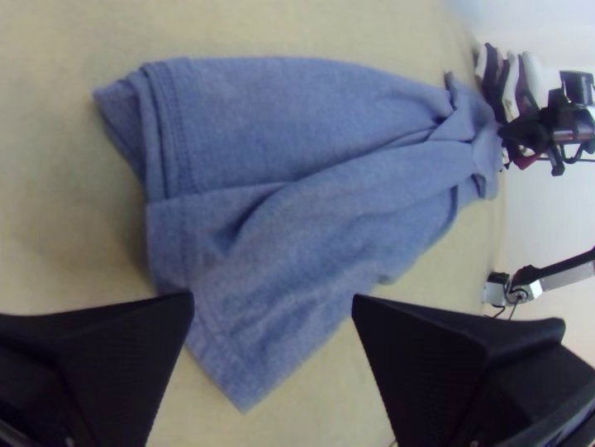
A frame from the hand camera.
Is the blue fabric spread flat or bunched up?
loosely folded and bunched
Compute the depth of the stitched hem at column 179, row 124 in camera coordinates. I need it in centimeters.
11.4
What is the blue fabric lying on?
a pale tan surface
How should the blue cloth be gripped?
pinch a fabric edge gently
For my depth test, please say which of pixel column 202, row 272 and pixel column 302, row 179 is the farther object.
pixel column 302, row 179
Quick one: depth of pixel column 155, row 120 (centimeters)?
10.7
